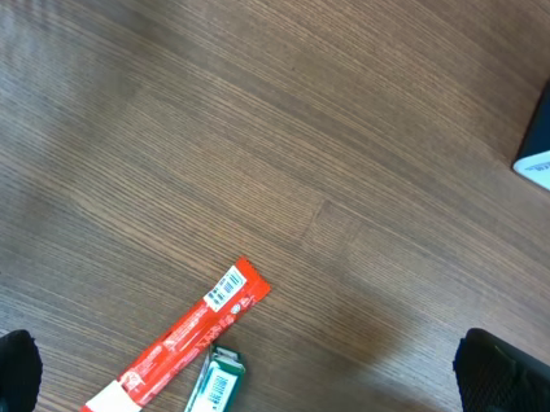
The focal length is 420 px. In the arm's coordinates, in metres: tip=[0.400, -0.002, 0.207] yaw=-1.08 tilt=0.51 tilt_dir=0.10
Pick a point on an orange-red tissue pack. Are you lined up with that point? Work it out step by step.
Orange-red tissue pack: at (112, 408)
Where the gripper would land: (184, 253)
Error right in the image ~ -0.050 m
Error up in the image ~ -0.110 m
Image right, in the arm's axes = (cos(yaw), sin(yaw)) = (cos(-1.08), sin(-1.08)) = (0.471, -0.882)
Image up, in the arm's axes = (-sin(yaw), cos(yaw)) = (0.882, 0.471)
Move = error right * image right + error up * image up = -0.050 * (0.471, -0.882) + (-0.110) * (0.882, 0.471) = (-0.121, -0.008) m
New position = tip + move = (0.400, -0.002) + (-0.121, -0.008) = (0.279, -0.010) m
Distance to move = sqrt((-0.121)**2 + (-0.008)**2) = 0.121 m
Lined up (within 0.02 m)? 0.121 >= 0.02, so no
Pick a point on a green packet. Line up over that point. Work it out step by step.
Green packet: at (221, 372)
Where the gripper would land: (184, 253)
Error right in the image ~ 0.024 m
Error up in the image ~ -0.076 m
Image right, in the arm's axes = (cos(yaw), sin(yaw)) = (cos(-1.08), sin(-1.08)) = (0.471, -0.882)
Image up, in the arm's axes = (-sin(yaw), cos(yaw)) = (0.882, 0.471)
Move = error right * image right + error up * image up = 0.024 * (0.471, -0.882) + (-0.076) * (0.882, 0.471) = (-0.056, -0.057) m
New position = tip + move = (0.400, -0.002) + (-0.056, -0.057) = (0.344, -0.059) m
Distance to move = sqrt((-0.056)**2 + (-0.057)**2) = 0.080 m
Lined up before the move (within 0.02 m)? 0.080 >= 0.02, so no
